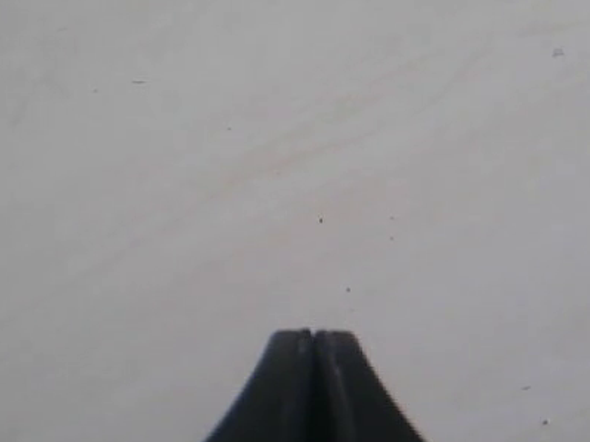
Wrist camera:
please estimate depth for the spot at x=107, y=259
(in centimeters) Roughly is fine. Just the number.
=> 30
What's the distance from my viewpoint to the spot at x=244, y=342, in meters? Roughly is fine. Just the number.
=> 0.30
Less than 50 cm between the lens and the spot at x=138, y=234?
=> Yes
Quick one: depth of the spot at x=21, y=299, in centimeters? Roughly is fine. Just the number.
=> 30
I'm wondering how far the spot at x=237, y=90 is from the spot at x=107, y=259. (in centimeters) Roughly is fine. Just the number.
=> 9
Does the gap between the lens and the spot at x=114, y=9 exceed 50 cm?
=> No
